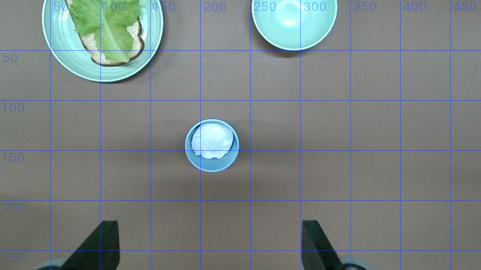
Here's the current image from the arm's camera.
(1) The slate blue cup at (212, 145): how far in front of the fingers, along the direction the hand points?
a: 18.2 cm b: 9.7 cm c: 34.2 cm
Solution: c
